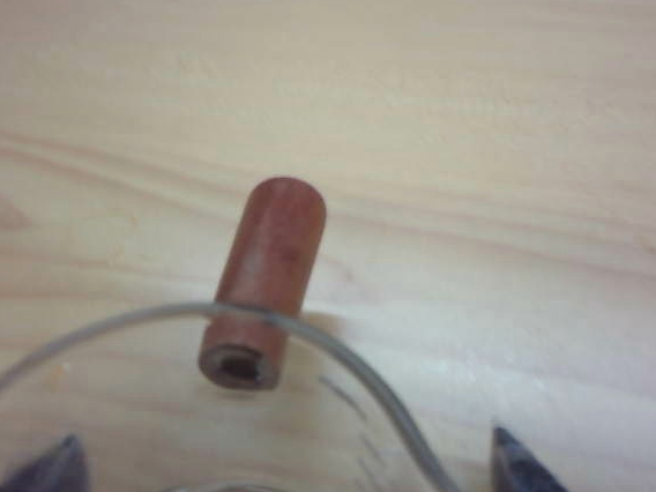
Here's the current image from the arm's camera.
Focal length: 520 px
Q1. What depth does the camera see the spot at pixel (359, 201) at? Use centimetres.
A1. 15.6 centimetres

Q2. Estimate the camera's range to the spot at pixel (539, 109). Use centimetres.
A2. 17.4 centimetres

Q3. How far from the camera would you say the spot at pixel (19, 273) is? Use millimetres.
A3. 150 millimetres

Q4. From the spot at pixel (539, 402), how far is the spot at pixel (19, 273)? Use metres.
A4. 0.140 metres

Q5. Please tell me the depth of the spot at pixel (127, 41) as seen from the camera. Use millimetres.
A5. 225 millimetres

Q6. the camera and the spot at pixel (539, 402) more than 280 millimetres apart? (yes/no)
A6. No

